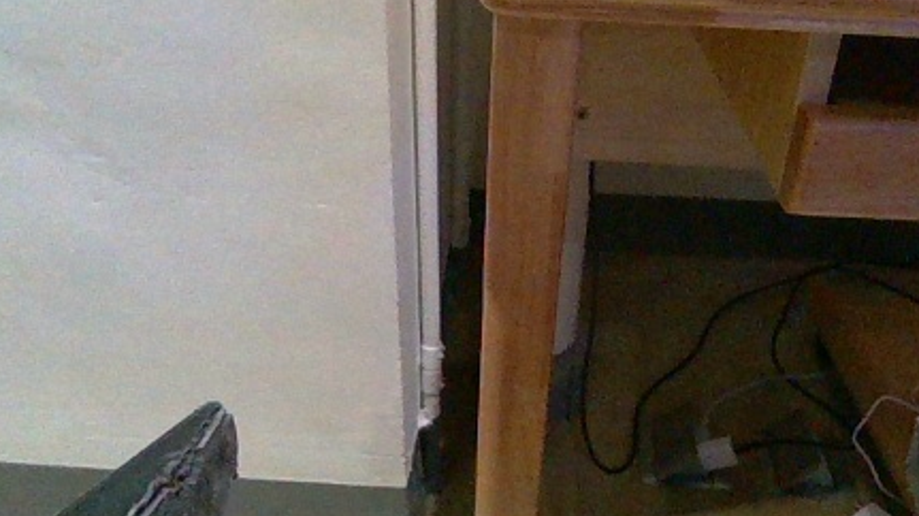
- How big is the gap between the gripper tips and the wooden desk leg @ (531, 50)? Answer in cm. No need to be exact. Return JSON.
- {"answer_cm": 28}
